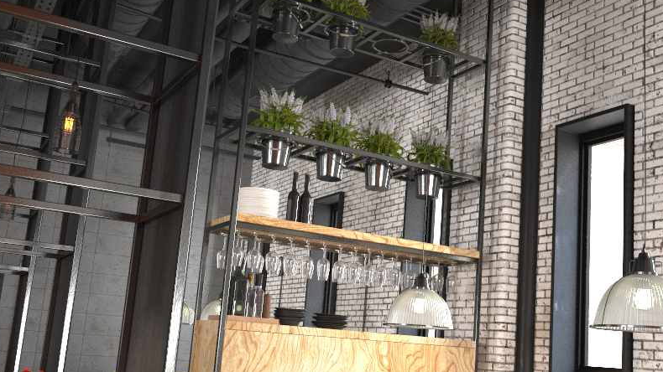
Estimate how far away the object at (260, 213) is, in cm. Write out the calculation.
Edges: (238, 212), (277, 214)
Real size: about 30.6 cm
Size in pixels = sqrt((277 - 238)^2 + (214 - 212)^2) = 39 px
Focal length: about 740 px
Distance from the camera = focal length * real size / size in pixels = 740 * 30.6 / 39 = 580.6 cm
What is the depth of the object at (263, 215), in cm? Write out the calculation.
Edges: (238, 212), (277, 216)
Real size: about 30.8 cm
Size in pixels = sqrt((277 - 238)^2 + (216 - 212)^2) = 39 px
Distance from the camera = focal length * real size / size in pixels = 740 * 30.8 / 39 = 584.4 cm
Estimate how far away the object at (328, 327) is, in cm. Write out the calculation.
Edges: (313, 326), (346, 326)
Real size: about 27.3 cm
Size in pixels = 346 - 313 = 33 px
Distance from the camera = focal length * real size / size in pixels = 740 * 27.3 / 33 = 612.2 cm
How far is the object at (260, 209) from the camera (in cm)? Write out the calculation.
Edges: (237, 210), (278, 210)
Real size: about 32.1 cm
Size in pixels = 278 - 237 = 41 px
Distance from the camera = focal length * real size / size in pixels = 740 * 32.1 / 41 = 579.4 cm
